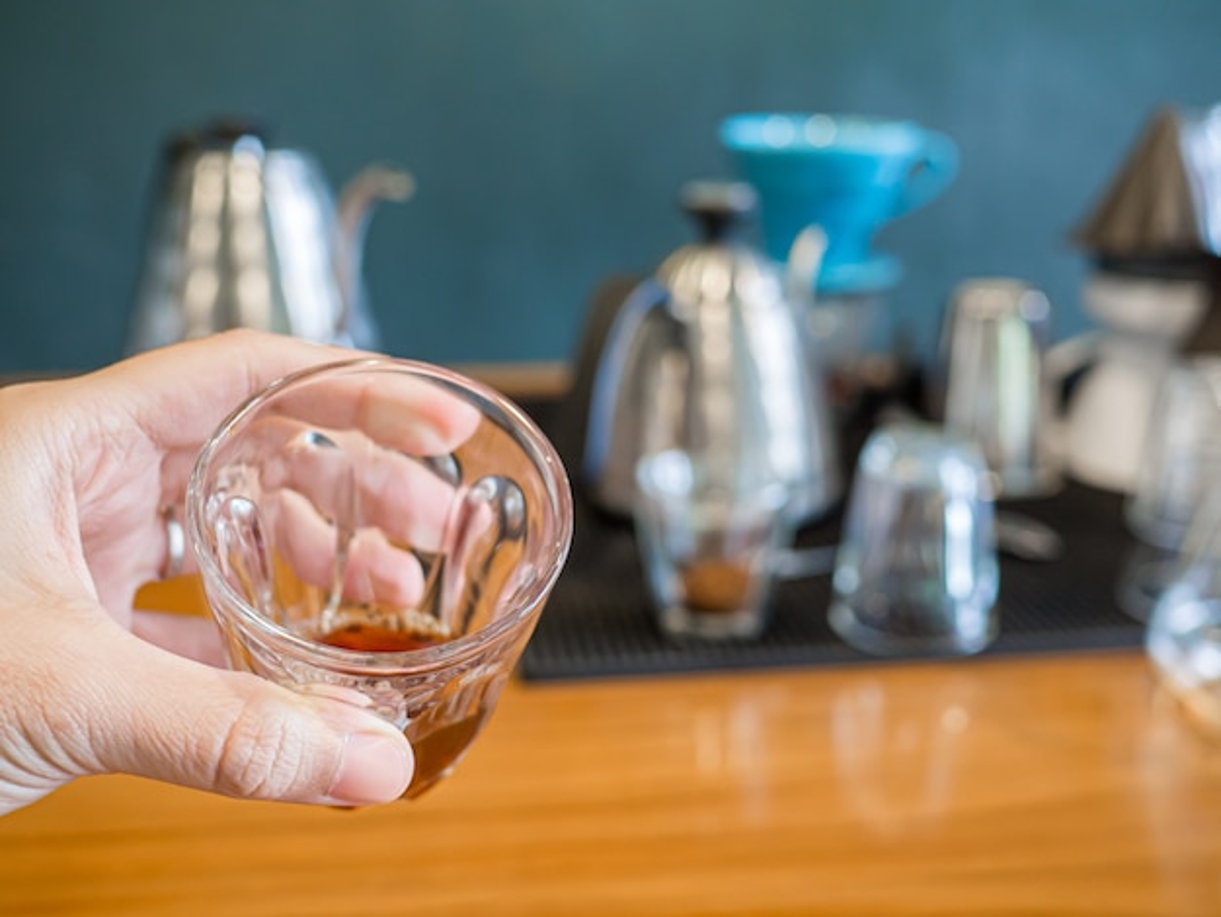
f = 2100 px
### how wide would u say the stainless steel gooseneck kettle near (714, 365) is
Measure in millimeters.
150 mm

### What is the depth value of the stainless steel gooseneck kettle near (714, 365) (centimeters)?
114.1 cm

